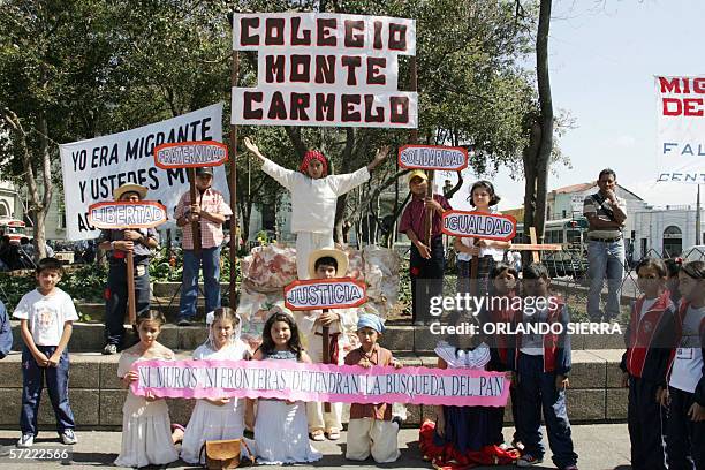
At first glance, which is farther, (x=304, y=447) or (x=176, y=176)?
(x=176, y=176)

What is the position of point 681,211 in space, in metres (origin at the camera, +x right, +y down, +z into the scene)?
(27.90, -2.00, 58.69)

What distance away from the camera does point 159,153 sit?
6.60 m

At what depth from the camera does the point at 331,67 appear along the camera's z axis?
272 inches

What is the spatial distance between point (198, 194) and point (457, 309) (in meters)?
2.85

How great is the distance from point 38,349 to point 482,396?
3.55 m

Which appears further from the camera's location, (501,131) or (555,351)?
(501,131)

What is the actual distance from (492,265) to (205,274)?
2897 millimetres

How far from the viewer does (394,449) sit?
5406mm

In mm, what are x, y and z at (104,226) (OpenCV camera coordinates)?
(-2223, -77, 6195)

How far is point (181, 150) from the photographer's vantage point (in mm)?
6559

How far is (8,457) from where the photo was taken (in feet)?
17.3

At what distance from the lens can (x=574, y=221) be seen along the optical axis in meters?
26.1

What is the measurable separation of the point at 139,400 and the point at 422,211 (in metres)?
3.44

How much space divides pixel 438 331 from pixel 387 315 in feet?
3.70

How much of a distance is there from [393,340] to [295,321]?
4.94ft

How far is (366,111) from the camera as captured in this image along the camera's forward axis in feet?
22.8

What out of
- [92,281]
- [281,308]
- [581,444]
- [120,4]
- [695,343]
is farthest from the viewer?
[120,4]

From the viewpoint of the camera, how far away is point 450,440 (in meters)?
5.41

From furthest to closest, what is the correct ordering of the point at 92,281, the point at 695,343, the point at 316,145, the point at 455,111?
the point at 316,145 > the point at 455,111 > the point at 92,281 > the point at 695,343

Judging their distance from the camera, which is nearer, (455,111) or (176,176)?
(176,176)

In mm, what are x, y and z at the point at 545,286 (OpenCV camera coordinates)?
(1482, 394, 5312)

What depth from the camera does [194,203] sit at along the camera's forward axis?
22.2 feet
